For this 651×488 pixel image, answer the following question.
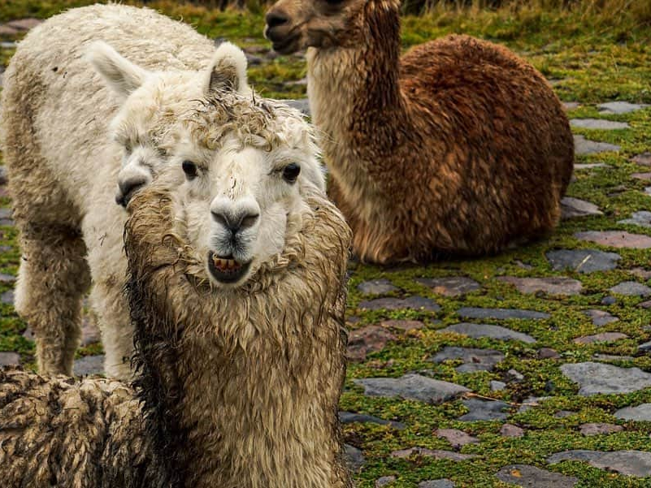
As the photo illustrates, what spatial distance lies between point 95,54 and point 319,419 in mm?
1477

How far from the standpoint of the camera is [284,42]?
6075 millimetres

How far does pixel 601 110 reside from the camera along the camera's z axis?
8338mm

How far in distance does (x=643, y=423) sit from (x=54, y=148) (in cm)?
245

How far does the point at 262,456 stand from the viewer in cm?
284

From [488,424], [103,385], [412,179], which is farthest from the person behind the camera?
[412,179]

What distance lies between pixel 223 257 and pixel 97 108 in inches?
78.6

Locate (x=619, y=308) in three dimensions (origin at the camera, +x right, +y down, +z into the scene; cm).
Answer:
(134, 30, 534)

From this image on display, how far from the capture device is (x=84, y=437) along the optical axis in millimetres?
3031

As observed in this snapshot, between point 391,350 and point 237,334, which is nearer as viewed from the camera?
point 237,334

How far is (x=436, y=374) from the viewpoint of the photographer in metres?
4.77

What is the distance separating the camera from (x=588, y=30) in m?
10.2

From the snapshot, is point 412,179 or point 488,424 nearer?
point 488,424

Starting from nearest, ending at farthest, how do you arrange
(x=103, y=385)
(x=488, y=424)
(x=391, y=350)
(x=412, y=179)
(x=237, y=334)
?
(x=237, y=334) → (x=103, y=385) → (x=488, y=424) → (x=391, y=350) → (x=412, y=179)

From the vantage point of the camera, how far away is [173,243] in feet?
9.01

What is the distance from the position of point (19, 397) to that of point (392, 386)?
1.95 metres

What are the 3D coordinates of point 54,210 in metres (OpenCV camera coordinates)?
(-1.12, -0.14, 4.86)

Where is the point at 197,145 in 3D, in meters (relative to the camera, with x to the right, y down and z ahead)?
(-0.30, -0.23, 2.77)

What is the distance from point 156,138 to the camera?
3.36 metres

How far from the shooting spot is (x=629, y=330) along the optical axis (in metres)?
5.05

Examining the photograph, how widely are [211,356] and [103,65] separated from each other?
135cm

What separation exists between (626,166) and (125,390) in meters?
4.80
